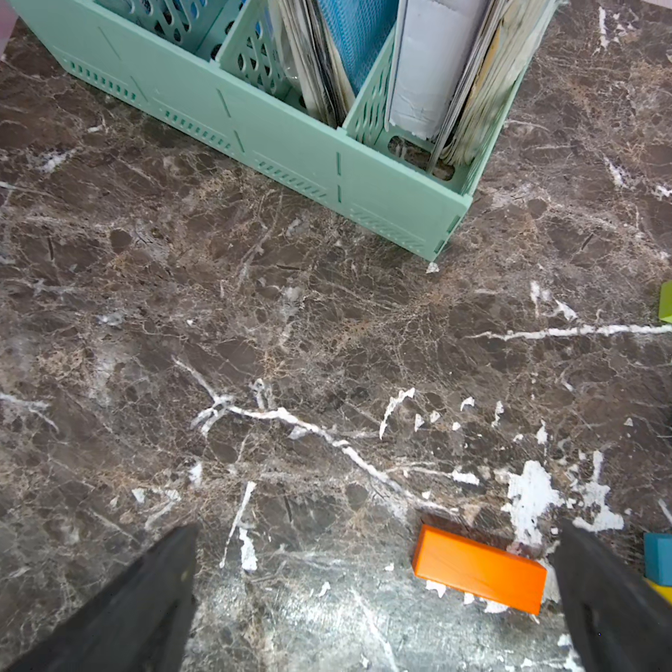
**Question:** how much do we shift the wrist sideways to center the fingers on the mint-green lattice file rack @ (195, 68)
**Answer:** left by 4.0 inches

**Question:** fingers -> the orange block: lateral, vertical, depth?
**Answer:** right by 2.3 inches; down by 6.2 inches; forward by 4.0 inches

**Question:** In the wrist image, what vertical offset does the mint-green lattice file rack have from the end effector's pointing axis?
**Answer:** up by 4.7 inches

**Question:** Report the distance the mint-green lattice file rack lies ahead of the fingertips along the gripper's heading.
**Answer:** about 7.6 inches

